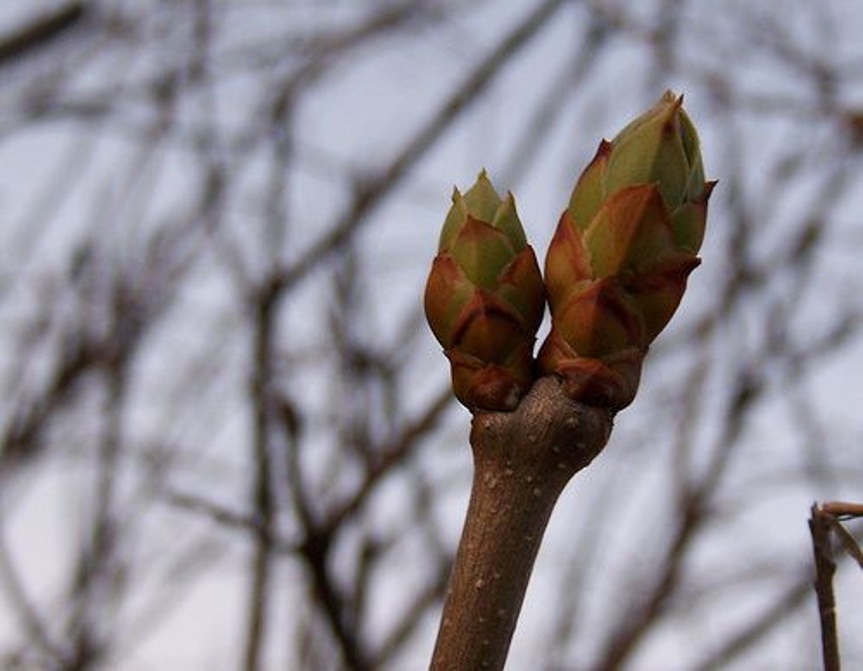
Q1. How far away from the viewer does the pair of buds sit? Reply in plain English.
A1. Close to 0.082 m.

Q2. What distance is the point at <530, 404> from the camera at? Reply in plain English.
A2. 0.084 m, roughly.

Q3. Let me know the depth of the point at <542, 480>. Reply in plain English.
A3. It's roughly 0.082 m from the lens.

Q4. What's the z-distance of the point at <592, 421> from the camera? Reply in plain English.
A4. The point at <592, 421> sits about 0.084 m away.

Q5. Along the viewing direction, how far away is the point at <449, 285>? Reply in plain English.
A5. I'd say 0.085 m.

